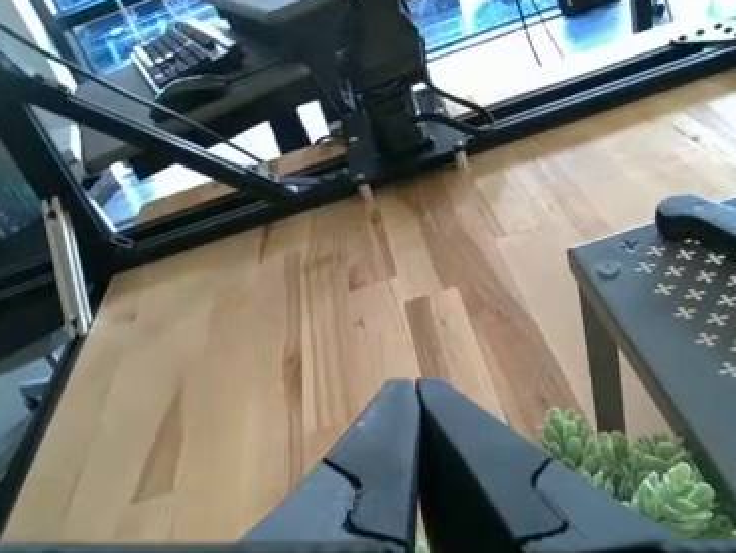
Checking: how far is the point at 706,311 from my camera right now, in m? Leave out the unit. 0.236
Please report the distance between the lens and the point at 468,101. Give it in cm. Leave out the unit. 74.0
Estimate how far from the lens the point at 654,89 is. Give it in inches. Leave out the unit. 27.3
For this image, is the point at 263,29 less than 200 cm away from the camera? yes
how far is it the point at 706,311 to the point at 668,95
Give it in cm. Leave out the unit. 52.0
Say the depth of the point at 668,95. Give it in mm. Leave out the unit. 678
